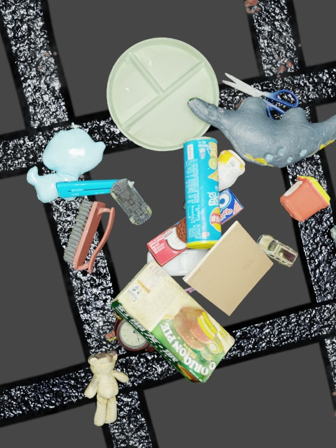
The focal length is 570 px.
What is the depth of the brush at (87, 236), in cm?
115.4
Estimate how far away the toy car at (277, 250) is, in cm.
121.5
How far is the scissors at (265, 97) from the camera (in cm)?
120.5
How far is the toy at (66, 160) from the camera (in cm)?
114.7
